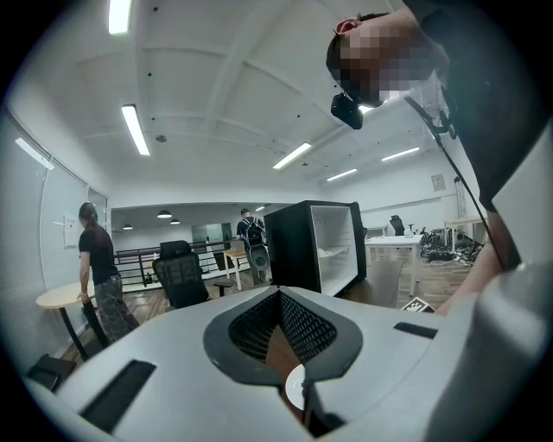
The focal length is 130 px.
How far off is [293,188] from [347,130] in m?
2.795

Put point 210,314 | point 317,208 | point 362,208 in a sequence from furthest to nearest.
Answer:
point 362,208 > point 317,208 > point 210,314

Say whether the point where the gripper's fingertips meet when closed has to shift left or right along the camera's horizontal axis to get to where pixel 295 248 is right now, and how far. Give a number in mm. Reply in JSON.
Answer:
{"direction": "right", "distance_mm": 76}

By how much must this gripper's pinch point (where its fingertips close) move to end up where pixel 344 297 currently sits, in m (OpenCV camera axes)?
(0.342, 0.323, 0.471)

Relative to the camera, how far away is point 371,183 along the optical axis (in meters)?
4.060

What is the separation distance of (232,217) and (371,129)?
17.928 feet

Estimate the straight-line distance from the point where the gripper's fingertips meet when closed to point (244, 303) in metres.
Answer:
0.042

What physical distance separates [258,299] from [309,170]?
5.547 meters

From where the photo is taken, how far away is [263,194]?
170.00 inches

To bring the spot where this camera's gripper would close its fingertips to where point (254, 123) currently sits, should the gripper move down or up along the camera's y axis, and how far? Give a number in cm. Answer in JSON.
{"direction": "up", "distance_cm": 250.3}

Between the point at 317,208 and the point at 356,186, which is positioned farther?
the point at 356,186

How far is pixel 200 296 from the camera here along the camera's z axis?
1.178 meters

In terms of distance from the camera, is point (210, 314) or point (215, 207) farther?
point (215, 207)

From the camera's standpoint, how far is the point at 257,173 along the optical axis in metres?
4.193

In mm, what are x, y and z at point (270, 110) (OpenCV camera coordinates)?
(-126, -2524, 2322)

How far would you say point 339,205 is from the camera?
2.166 feet

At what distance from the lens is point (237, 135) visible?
2967 millimetres

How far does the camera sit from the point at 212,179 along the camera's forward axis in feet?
11.184

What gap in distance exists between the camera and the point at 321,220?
2.922ft

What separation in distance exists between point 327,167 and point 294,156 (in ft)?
8.034

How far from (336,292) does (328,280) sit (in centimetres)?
15.1

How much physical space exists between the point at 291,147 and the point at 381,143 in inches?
116.52

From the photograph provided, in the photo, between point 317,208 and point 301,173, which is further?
point 301,173

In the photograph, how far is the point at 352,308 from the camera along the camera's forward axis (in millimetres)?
67

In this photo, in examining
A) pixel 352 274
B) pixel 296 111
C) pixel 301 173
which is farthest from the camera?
pixel 301 173

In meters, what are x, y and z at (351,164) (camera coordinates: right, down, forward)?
(2.866, -2.325, 4.365)

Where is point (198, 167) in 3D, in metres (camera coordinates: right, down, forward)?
(-2.185, -1.592, 3.164)
